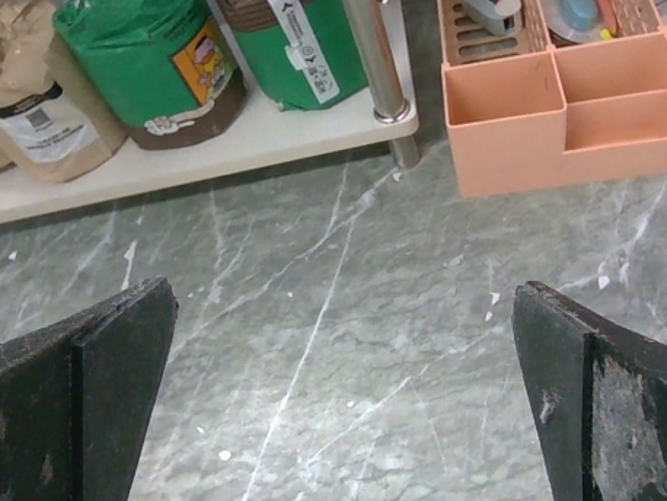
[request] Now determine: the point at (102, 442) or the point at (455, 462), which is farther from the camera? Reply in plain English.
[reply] In terms of distance to the camera, between the point at (102, 442) and the point at (455, 462) the larger belongs to the point at (455, 462).
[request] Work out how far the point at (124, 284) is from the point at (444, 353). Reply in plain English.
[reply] Straight-line distance, the point at (124, 284) to the point at (444, 353): 0.301 meters.
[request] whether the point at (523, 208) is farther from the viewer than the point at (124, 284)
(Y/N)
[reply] N.
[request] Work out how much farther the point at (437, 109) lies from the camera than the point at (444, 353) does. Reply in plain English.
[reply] The depth of the point at (437, 109) minus the depth of the point at (444, 353) comes out to 0.123 meters.
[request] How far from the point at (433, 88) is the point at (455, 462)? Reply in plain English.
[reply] Measured in 3D, the distance from the point at (455, 462) to the point at (433, 88) is 0.347 meters.
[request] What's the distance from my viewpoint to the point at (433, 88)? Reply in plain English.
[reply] The point at (433, 88) is at a depth of 0.552 meters.
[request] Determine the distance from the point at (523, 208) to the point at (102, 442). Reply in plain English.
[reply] A string stretched from the point at (523, 208) to the point at (102, 442) would measure 0.402 meters.
